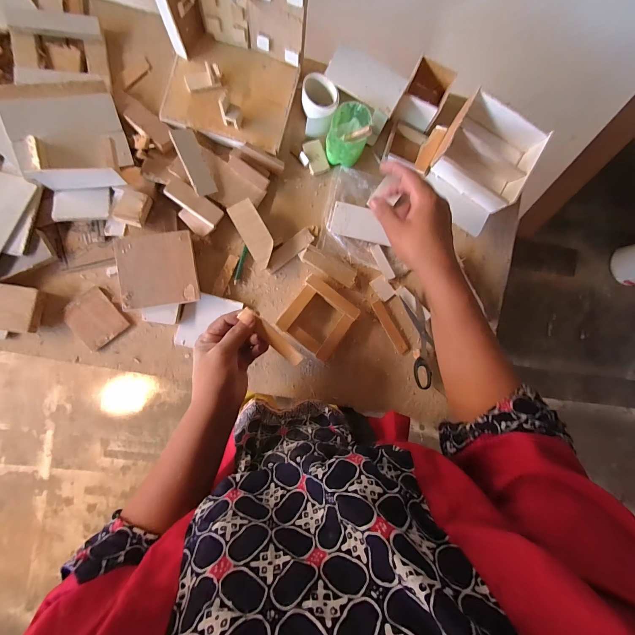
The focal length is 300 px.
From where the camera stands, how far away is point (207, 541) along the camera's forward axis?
246mm

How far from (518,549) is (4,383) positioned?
174.6 centimetres

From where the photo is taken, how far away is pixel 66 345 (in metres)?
0.44

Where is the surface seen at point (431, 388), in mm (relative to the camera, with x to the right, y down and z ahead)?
(189, 117, 503)

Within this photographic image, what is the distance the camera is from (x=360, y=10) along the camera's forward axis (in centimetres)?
78.7

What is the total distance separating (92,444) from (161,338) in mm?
1138

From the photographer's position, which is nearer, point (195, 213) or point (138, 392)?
point (195, 213)

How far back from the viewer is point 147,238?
1.417 feet

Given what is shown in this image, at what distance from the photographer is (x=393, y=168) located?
361mm

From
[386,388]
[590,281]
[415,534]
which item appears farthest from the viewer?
[590,281]

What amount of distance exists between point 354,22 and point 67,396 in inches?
63.69

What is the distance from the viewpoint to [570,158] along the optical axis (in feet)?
3.37

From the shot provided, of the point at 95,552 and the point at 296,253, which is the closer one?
the point at 95,552

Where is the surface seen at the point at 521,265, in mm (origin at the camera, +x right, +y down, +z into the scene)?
(1075, -275, 1605)

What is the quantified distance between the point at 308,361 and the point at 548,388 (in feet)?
5.74

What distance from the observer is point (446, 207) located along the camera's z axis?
341mm

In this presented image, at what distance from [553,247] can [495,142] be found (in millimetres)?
1471

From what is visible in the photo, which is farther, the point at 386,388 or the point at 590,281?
the point at 590,281

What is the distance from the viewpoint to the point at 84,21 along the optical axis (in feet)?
1.47

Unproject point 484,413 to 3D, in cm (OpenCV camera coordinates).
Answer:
(18.6, 10.7, 34.0)

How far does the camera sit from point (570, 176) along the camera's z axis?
1.34m

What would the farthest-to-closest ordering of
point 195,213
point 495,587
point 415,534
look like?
1. point 195,213
2. point 415,534
3. point 495,587

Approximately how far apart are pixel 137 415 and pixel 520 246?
6.591 feet
